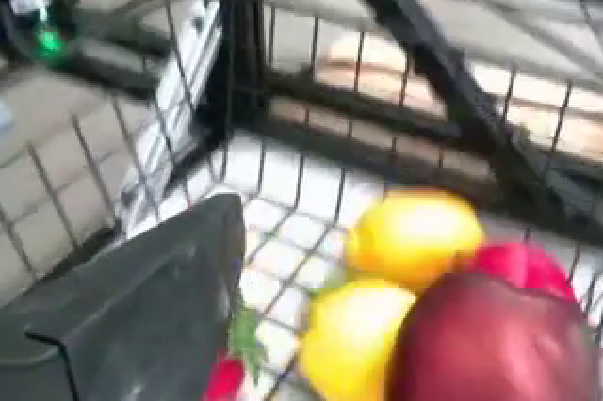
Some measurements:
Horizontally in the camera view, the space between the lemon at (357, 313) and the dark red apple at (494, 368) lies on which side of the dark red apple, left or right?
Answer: left
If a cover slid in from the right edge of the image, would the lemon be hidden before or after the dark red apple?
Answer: after
